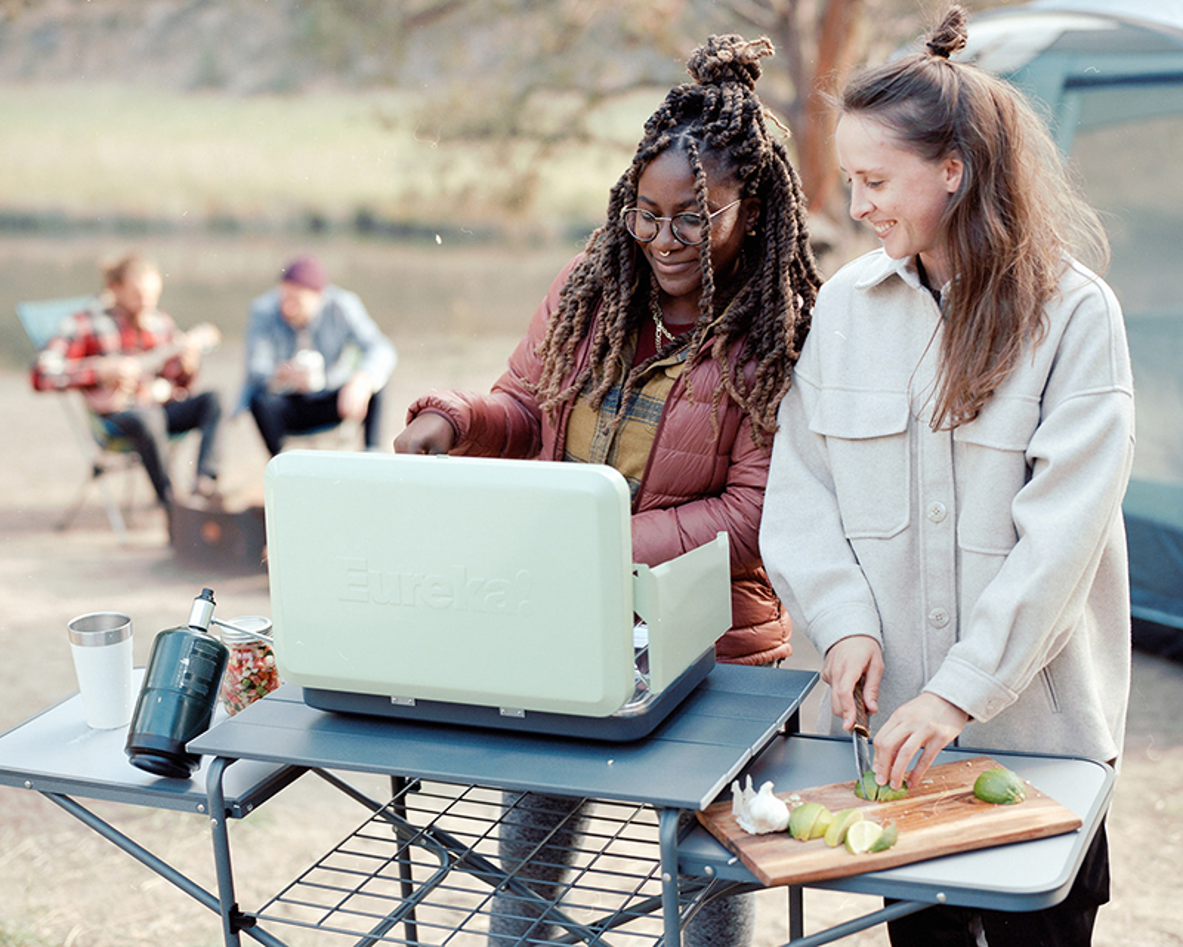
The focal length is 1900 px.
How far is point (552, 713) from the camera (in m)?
2.39
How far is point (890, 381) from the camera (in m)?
2.57
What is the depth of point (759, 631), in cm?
281.0
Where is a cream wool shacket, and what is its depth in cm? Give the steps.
Position in the image: (964, 512)
Edge pixels: (862, 259), (1062, 752)
Size in the image = √((1062 - 862)² + (752 - 259)²) = 532 px
True size ≈ 71.7 cm
Distance from the camera = focal length · true size / size in the image = 1900 · 71.7 / 532 = 256.1 cm
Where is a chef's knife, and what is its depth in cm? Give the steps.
Position in the image: (861, 734)
Edge pixels: (859, 681), (861, 779)
Size in the image = √((861 - 859)² + (779 - 681)²) = 98 px
True size ≈ 12.8 cm
Distance from the camera = focal length · true size / size in the image = 1900 · 12.8 / 98 = 248.2 cm
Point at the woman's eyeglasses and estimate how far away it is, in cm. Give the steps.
Position in the image: (678, 224)
Edge pixels: (624, 225), (743, 199)
Size in the image = √((743 - 624)² + (225 - 199)²) = 122 px
True size ≈ 16.8 cm
Distance from the camera = focal length · true size / size in the image = 1900 · 16.8 / 122 = 261.6 cm
